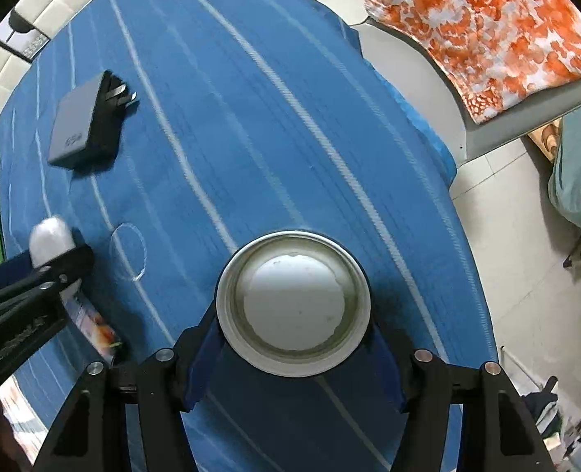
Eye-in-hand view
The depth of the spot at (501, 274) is 75.5cm.
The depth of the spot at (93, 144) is 11.5cm.
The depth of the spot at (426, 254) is 12.5cm.
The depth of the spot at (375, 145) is 12.5cm.
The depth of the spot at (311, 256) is 10.3cm.
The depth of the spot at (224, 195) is 13.3cm.
